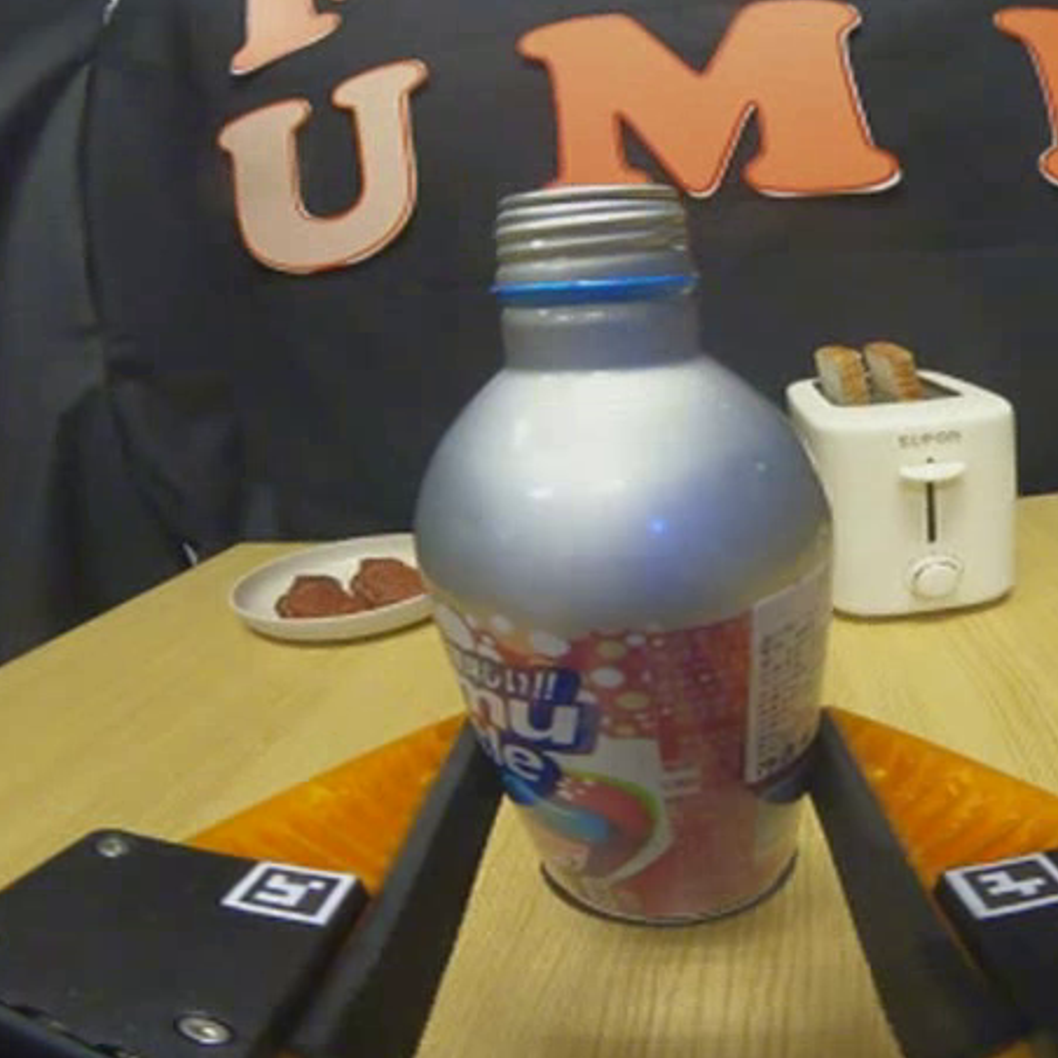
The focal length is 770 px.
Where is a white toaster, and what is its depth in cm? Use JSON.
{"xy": [916, 457], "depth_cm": 41.3}
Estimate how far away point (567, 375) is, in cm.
10.7
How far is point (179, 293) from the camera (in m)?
0.914
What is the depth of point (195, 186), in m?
0.876
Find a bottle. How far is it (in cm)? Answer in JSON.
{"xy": [623, 499], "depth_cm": 10.0}
